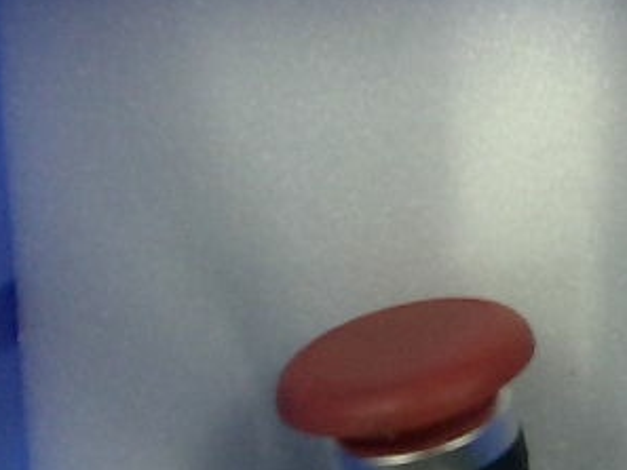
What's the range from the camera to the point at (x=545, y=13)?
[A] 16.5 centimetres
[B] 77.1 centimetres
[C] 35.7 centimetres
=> [A] 16.5 centimetres
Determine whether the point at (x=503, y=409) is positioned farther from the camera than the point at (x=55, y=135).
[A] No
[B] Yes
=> [A] No
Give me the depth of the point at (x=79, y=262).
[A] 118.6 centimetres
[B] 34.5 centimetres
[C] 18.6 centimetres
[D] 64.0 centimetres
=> [C] 18.6 centimetres
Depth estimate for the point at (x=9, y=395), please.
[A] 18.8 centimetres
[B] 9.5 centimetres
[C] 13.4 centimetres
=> [A] 18.8 centimetres
